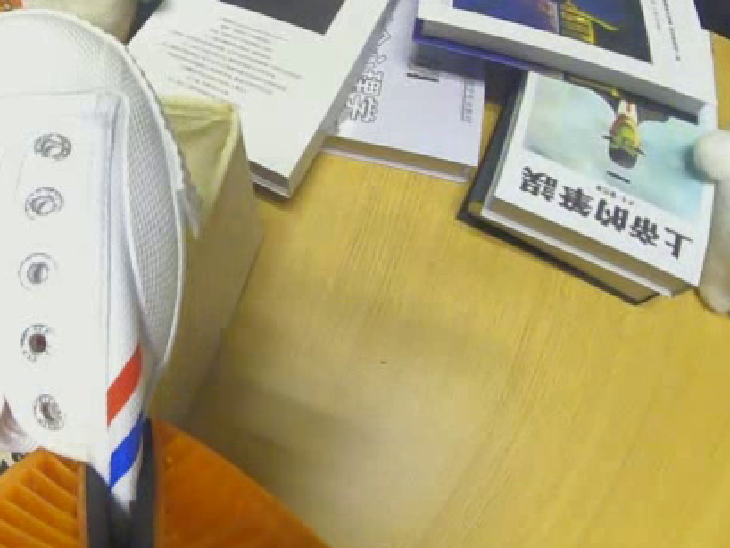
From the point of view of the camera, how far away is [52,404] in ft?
0.357

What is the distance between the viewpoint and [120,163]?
4.66 inches

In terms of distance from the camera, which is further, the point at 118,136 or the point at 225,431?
the point at 225,431

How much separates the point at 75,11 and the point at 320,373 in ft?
1.220

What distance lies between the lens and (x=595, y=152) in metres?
0.380

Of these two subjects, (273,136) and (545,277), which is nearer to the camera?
(273,136)

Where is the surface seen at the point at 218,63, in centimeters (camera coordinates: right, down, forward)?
(-9.8, -17.3, 38.6)

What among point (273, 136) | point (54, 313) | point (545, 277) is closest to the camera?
point (54, 313)

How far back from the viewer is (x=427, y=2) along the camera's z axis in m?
0.375

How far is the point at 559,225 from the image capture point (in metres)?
0.366

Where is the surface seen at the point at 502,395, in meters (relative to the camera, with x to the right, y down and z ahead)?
(0.103, 0.097, 0.404)

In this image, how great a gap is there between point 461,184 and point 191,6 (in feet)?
0.872

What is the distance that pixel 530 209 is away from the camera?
0.364m

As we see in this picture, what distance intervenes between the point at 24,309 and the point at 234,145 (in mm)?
168

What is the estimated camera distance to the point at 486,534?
37.4cm

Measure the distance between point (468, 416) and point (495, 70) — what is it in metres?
0.294

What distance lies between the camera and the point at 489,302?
424 millimetres

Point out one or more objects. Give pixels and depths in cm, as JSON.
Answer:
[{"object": "shoe", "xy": [31, 261], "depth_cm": 11.0}, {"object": "lake book", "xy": [605, 181], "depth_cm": 37.4}, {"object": "portrait book", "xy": [275, 38], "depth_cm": 39.6}, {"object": "plain book", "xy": [427, 102], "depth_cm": 42.9}]
